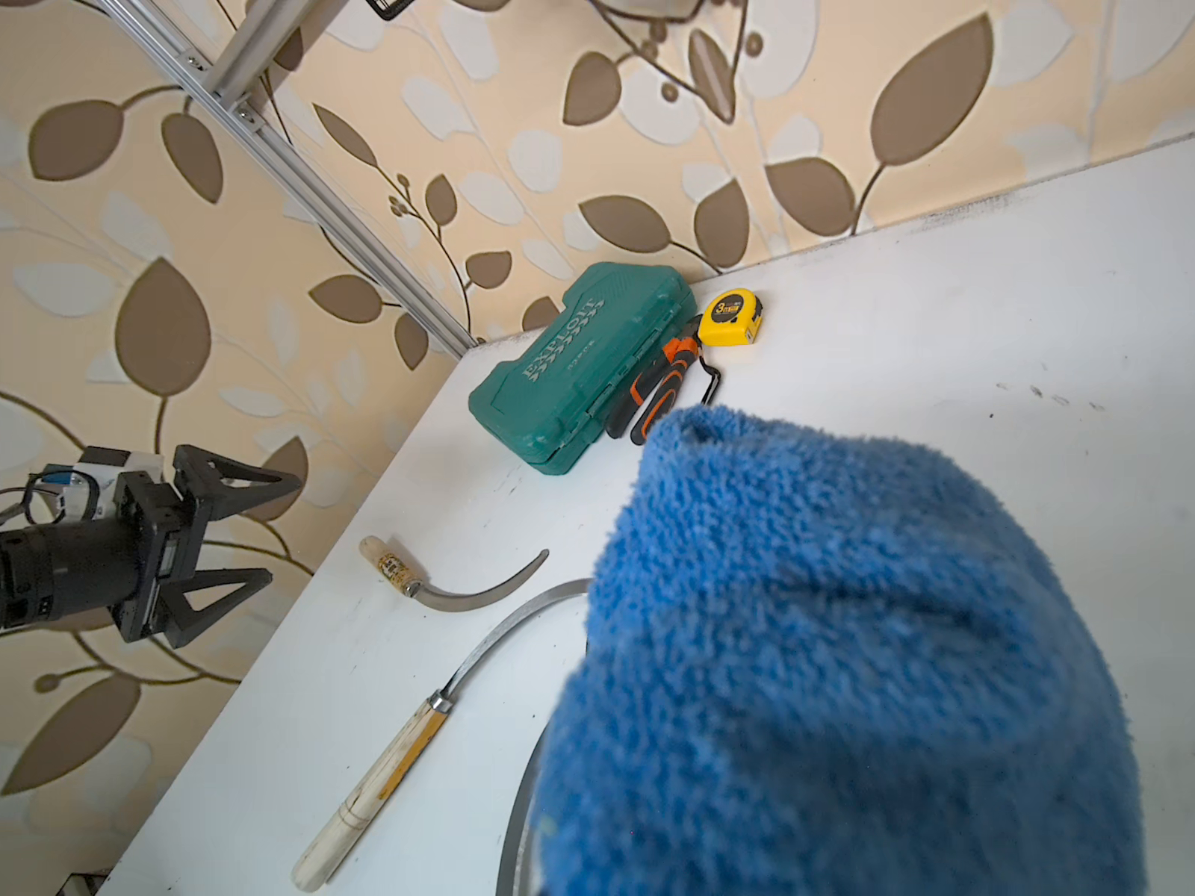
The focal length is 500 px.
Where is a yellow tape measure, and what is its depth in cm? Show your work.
Pixel: (730, 322)
Opposite edges: (702, 317), (761, 317)
Apparent span = 761 - 702 = 59 px
Physical span ≈ 5.8 cm
Depth = focal length * physical span / apparent span = 500 * 5.8 / 59 = 49.2 cm
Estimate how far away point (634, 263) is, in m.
0.64
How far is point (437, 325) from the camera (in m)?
0.85
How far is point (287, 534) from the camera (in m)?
0.70
